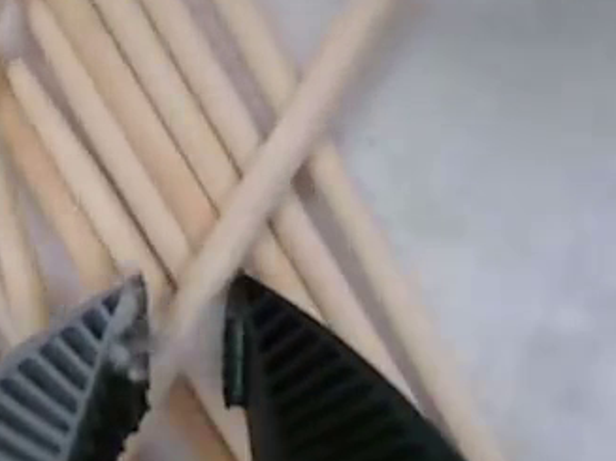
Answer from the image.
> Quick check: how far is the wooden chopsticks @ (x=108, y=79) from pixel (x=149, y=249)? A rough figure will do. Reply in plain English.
roughly 0.03 m
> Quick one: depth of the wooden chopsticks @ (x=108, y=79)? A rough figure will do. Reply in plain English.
Approximately 0.12 m.
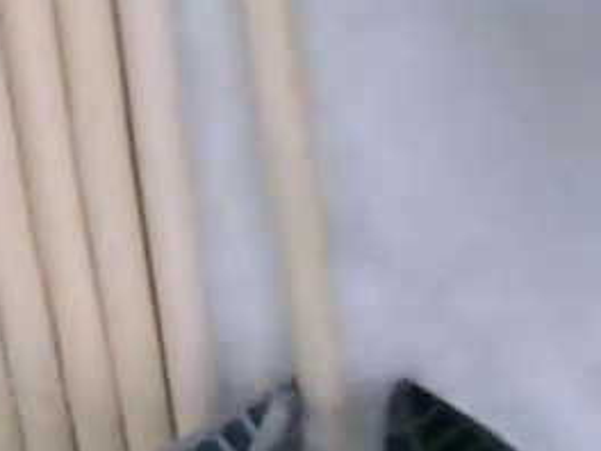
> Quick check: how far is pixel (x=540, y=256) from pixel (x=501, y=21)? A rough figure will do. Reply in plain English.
roughly 0.03 m
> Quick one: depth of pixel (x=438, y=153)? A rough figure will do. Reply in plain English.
Approximately 0.13 m.
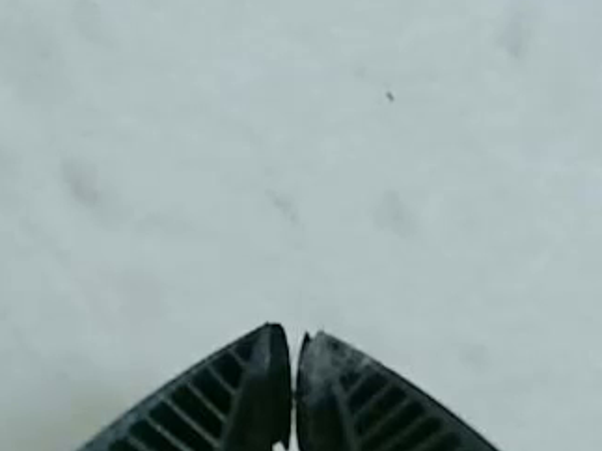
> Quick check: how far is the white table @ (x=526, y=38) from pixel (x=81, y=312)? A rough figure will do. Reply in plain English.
roughly 0.12 m
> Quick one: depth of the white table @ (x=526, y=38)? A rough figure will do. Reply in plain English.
Approximately 0.21 m.
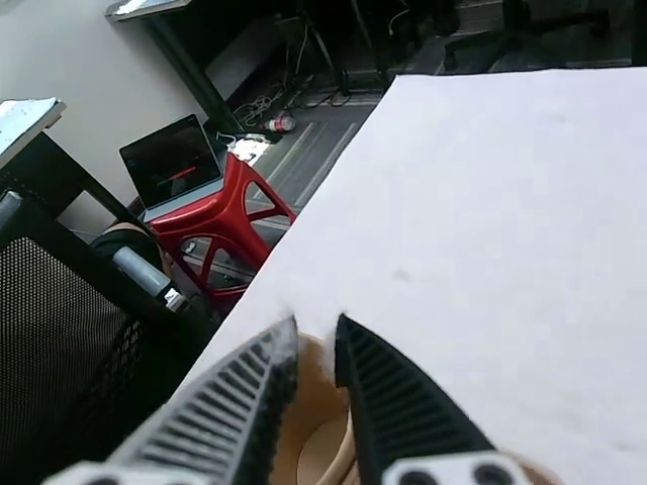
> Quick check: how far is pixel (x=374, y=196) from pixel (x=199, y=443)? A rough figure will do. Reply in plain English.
roughly 0.38 m
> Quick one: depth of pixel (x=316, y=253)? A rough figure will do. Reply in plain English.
Approximately 0.43 m.
